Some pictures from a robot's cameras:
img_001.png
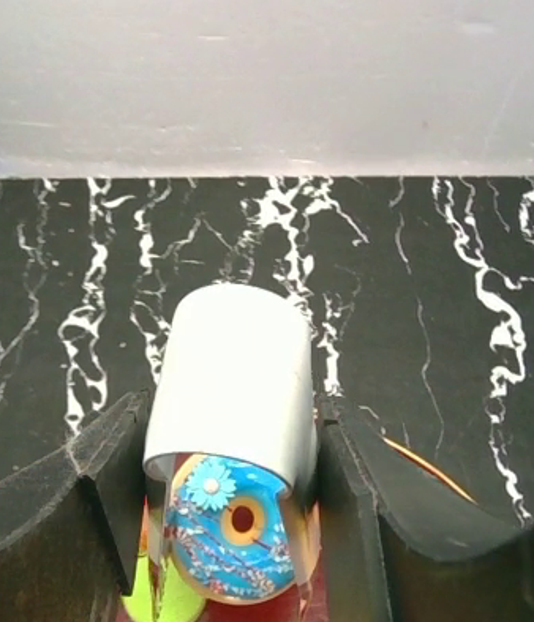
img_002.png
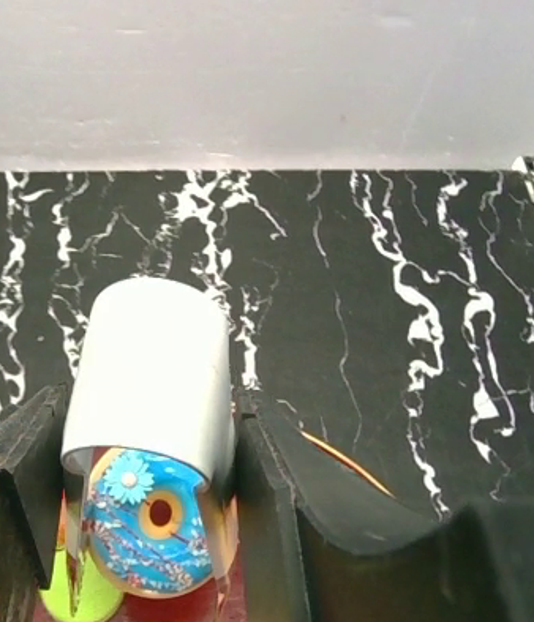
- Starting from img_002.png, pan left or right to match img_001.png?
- Left
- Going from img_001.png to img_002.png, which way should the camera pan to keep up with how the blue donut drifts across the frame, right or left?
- Left
